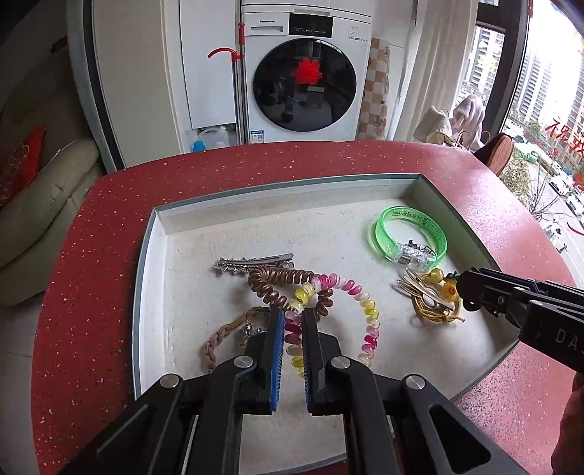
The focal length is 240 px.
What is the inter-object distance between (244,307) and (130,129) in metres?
0.884

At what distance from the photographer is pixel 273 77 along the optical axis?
90.7 centimetres

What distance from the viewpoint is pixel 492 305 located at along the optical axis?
3.94 inches

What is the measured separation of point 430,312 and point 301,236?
0.130 m

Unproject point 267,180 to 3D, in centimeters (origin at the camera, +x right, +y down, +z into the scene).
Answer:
(-2.9, -6.9, 28.3)

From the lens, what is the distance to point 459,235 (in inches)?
8.07

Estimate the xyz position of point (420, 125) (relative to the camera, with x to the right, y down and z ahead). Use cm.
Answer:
(52.7, -47.5, 81.6)

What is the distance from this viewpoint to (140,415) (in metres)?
0.046

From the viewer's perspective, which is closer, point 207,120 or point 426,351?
point 426,351

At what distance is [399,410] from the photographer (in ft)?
0.192

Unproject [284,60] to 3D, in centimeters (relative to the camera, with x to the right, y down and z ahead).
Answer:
(-3.5, -78.6, 85.5)

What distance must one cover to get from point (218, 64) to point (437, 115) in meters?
0.925

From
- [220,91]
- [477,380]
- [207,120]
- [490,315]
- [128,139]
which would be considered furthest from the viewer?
[207,120]

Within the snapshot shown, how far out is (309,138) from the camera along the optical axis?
118.7cm

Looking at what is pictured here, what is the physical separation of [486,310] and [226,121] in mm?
1219

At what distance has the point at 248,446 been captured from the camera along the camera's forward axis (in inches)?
4.05

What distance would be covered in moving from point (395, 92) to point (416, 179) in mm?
1294

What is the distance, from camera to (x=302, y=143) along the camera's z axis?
35.7 cm

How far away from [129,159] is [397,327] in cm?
101.9

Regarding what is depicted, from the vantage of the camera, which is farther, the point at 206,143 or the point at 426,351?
the point at 206,143

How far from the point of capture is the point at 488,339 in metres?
0.145

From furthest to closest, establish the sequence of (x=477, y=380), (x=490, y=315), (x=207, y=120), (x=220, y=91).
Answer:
1. (x=207, y=120)
2. (x=220, y=91)
3. (x=490, y=315)
4. (x=477, y=380)

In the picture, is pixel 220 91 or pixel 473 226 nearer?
pixel 473 226
